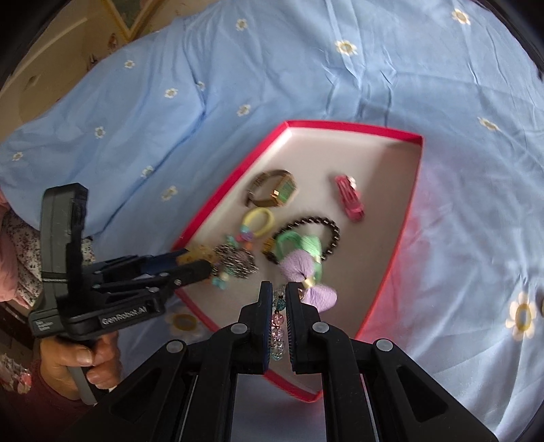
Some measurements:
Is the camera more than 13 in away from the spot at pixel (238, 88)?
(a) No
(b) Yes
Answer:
b
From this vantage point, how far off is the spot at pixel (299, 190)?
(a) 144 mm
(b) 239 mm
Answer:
b
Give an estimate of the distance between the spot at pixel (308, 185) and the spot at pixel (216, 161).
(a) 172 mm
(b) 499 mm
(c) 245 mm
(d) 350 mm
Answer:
c
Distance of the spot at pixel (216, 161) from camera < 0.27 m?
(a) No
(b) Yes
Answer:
a
